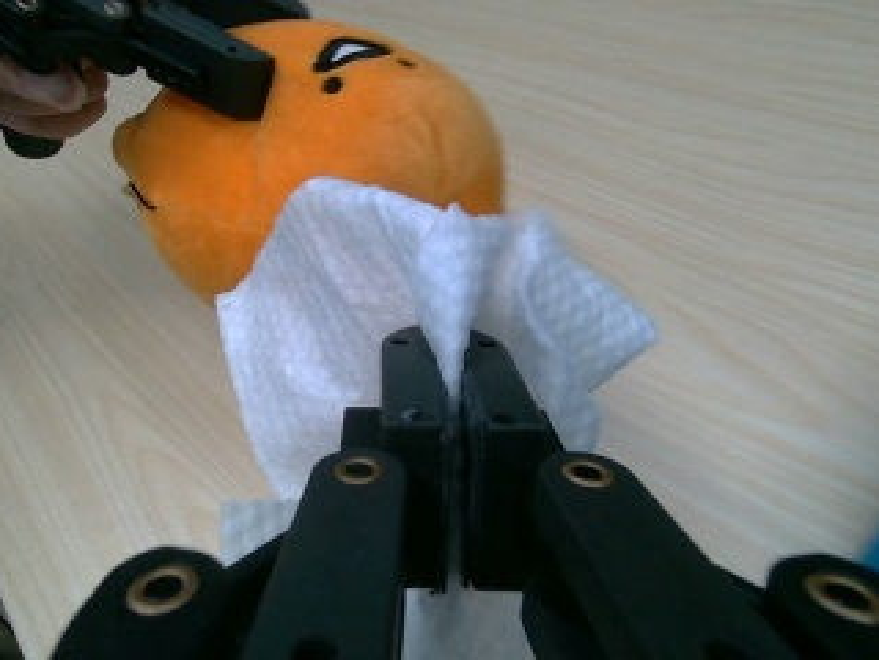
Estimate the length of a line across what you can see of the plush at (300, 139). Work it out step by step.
Physical size: about 11.7 cm
Endpoints: (133, 191), (467, 88)
Size in pixels = sqrt((467 - 133)^2 + (191 - 88)^2) = 350 px
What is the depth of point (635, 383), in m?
0.218
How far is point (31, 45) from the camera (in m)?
0.171
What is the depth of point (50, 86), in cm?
18.5
